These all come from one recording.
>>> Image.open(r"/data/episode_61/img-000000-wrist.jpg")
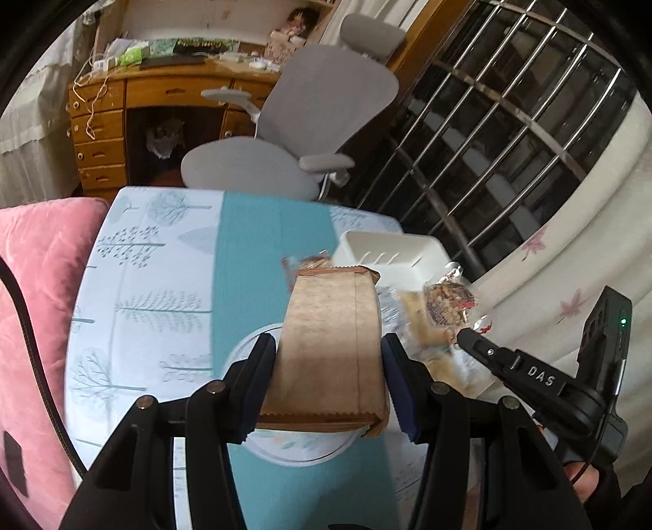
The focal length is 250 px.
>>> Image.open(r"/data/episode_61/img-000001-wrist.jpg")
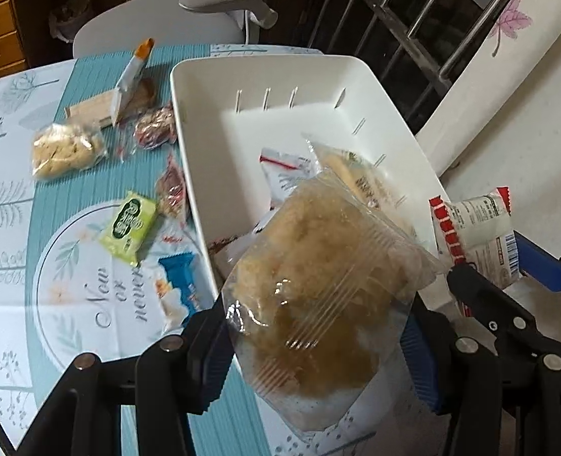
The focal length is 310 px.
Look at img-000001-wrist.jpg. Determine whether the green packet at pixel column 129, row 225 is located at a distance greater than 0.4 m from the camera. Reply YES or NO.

NO.

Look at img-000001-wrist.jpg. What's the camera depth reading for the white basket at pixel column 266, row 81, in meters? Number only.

0.354

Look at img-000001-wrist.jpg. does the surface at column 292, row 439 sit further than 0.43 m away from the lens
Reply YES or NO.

NO.

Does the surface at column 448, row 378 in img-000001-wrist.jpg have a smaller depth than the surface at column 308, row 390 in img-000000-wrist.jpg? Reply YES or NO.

YES.

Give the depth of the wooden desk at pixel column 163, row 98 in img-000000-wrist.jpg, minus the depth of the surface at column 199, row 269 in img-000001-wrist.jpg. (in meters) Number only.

0.400

